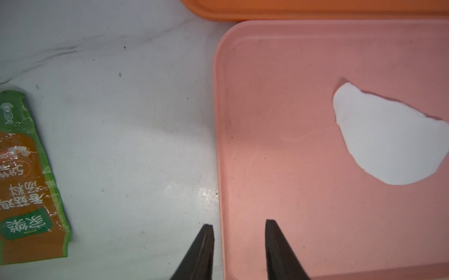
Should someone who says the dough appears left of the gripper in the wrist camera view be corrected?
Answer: Yes.
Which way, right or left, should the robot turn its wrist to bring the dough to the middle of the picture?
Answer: Right.
